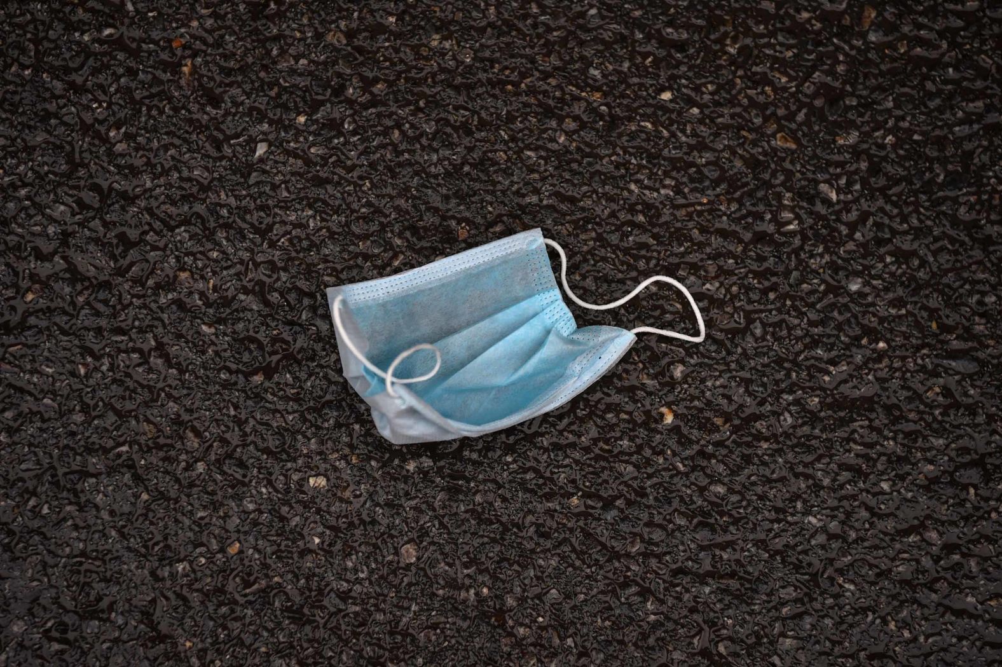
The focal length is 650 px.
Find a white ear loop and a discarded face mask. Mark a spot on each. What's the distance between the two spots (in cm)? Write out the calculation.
White ear loop: pixel (631, 297), depth ≈ 51.2 cm
Discarded face mask: pixel (474, 341), depth ≈ 49.5 cm
Difference in the image plane ≈ 12.9 cm
Depth difference = 51.2 - 49.5 = 1.7 cm
Distance = sqrt(difference in the image plane^2 + depth difference^2) = sqrt(12.9^2 + 1.7^2) = 13.0 cm
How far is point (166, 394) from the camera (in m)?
0.514
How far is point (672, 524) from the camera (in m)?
0.518
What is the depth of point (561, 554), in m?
0.515
